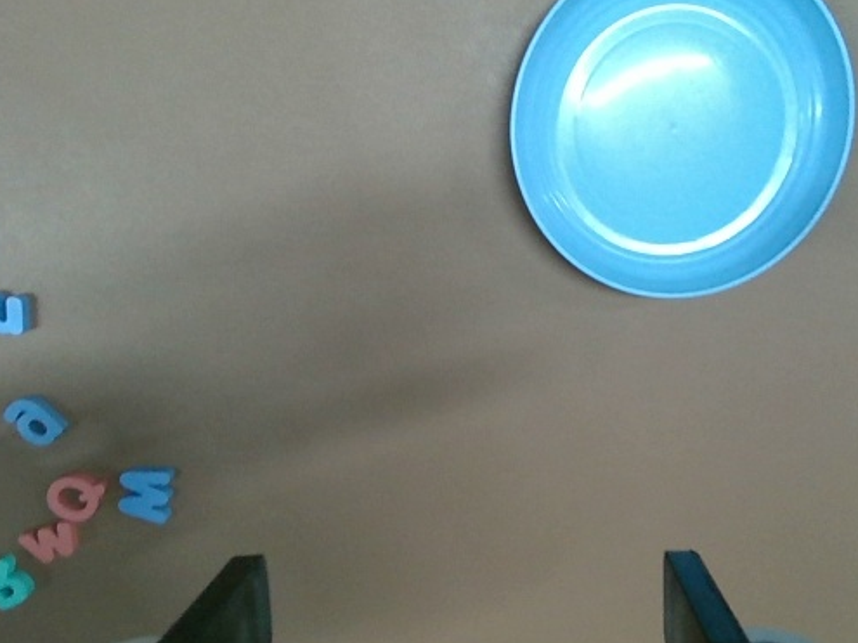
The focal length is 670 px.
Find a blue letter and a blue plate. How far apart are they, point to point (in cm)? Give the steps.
Blue letter: at (148, 505), depth ≈ 44.0 cm
Blue plate: at (683, 103), depth ≈ 39.4 cm
Gap in the image plane ≈ 42.4 cm
Depth gap = 44.0 − 39.4 = 4.6 cm
Distance = √(gap in the image plane² + depth gap²) = √(42.4² + 4.6²) = 42.6 cm
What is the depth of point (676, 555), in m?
0.144
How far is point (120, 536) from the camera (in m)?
0.453
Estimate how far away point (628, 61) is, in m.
0.387
